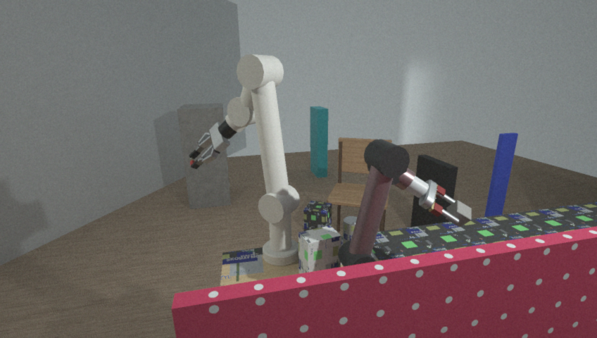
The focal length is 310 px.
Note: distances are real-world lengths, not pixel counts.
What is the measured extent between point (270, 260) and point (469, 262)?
0.703m

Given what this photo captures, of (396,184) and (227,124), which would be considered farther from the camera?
(227,124)

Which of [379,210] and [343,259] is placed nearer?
[379,210]

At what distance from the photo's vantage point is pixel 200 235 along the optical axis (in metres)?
2.716

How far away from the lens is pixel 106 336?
1673 millimetres

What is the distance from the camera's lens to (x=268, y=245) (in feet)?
3.283

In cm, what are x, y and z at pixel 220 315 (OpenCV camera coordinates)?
(-7.0, 13.2, 27.6)

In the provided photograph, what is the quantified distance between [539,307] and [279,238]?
2.208 feet

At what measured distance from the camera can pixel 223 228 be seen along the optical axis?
9.300ft

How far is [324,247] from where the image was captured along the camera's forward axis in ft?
2.663

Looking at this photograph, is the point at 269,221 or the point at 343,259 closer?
the point at 343,259

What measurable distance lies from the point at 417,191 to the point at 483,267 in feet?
1.593

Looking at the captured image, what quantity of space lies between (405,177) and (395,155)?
0.147 metres

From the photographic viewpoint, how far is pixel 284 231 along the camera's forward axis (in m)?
0.943

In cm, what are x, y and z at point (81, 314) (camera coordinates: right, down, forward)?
(-129.6, 86.8, 183.4)

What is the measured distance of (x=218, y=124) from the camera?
1046mm

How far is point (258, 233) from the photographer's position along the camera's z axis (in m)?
2.738
